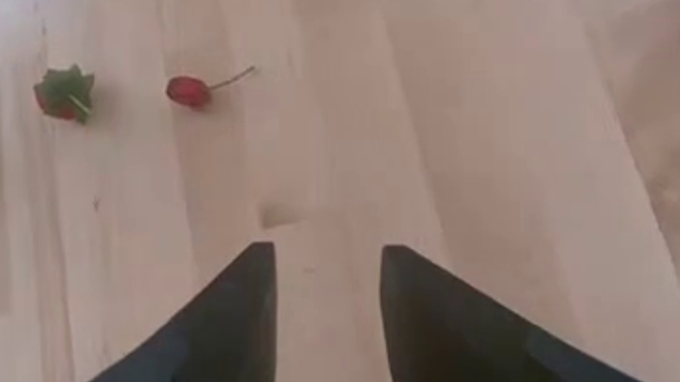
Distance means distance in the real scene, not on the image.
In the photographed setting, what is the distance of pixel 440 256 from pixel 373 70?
10.8 centimetres

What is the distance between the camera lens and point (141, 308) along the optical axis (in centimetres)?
36.2

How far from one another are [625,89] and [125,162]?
0.28m

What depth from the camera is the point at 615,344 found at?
0.29m

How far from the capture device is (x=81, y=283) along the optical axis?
0.38 m

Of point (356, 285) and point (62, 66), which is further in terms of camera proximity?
point (62, 66)

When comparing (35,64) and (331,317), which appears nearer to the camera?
(331,317)

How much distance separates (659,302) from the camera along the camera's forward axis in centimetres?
28.7

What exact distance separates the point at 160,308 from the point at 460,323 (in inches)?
12.23

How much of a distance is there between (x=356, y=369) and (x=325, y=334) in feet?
0.08

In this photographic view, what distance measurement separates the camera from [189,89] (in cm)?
36.0

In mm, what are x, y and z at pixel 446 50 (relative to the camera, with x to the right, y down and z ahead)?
(55, -75, 337)

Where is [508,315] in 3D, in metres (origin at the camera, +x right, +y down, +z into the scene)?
(0.020, 0.015, 0.078)

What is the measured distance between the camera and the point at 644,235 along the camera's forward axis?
0.965 ft

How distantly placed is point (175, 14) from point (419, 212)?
206 mm

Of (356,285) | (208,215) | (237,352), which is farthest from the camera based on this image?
(208,215)

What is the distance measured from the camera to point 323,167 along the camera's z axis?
0.34m

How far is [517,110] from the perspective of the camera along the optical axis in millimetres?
321

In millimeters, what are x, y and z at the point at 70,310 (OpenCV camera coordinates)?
(-170, 75, 376)

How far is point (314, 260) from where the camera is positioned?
33.6cm

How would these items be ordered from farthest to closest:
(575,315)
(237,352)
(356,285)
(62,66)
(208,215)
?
(62,66) > (208,215) > (356,285) > (575,315) > (237,352)

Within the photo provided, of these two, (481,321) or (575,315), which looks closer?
(481,321)

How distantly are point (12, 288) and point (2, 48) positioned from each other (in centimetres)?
18.1
